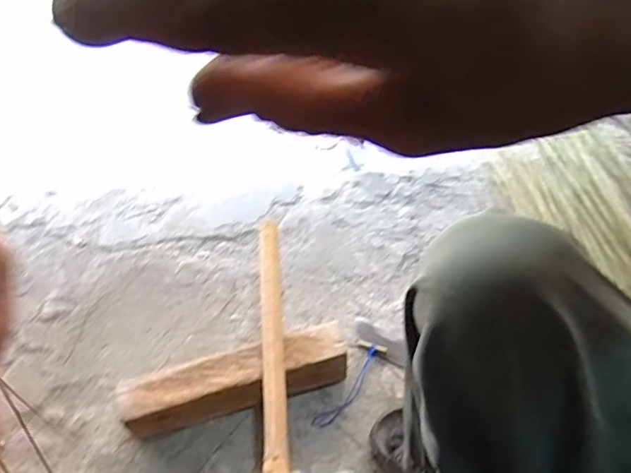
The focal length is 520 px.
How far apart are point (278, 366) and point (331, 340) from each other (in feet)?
0.276

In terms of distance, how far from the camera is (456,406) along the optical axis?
29.1cm

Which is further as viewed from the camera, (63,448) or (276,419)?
(63,448)

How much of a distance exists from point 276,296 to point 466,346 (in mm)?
457

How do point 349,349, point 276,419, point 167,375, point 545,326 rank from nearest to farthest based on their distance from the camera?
point 545,326 → point 276,419 → point 167,375 → point 349,349

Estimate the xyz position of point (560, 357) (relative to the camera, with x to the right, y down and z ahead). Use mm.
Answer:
(127, 63, 270)

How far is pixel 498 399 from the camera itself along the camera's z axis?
0.925 feet

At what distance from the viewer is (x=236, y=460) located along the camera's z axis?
0.703 m

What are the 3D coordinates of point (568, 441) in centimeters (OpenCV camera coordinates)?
(13.8, 11.2, 28.5)

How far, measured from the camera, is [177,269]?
904mm

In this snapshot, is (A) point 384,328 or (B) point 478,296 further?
(A) point 384,328

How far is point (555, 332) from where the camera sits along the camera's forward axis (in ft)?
0.884

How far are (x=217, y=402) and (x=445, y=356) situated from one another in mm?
484

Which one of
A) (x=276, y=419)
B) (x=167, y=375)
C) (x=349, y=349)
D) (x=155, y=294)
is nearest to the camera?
(x=276, y=419)

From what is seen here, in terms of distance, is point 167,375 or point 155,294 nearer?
point 167,375

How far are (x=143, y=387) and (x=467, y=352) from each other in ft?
1.753

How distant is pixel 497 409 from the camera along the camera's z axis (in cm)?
28.5

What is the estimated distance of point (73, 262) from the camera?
0.916m

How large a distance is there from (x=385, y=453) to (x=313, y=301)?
26.7 centimetres

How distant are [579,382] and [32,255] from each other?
91.5cm

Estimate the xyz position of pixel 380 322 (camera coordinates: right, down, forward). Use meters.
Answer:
(0.101, 0.135, 0.811)

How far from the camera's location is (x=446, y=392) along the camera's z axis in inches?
11.34

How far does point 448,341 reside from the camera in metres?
0.280
